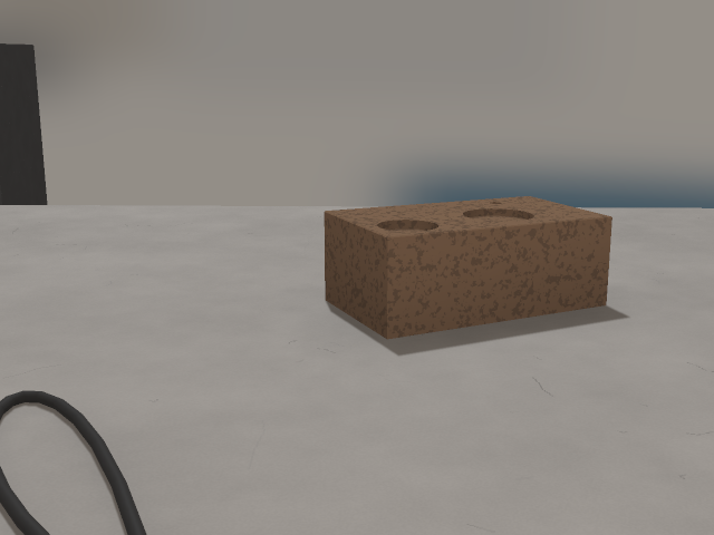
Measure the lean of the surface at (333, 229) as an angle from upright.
0°
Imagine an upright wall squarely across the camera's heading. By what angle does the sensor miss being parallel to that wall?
14°
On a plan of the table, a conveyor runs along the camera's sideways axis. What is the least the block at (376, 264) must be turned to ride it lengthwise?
25°
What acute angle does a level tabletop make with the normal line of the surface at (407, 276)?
0°
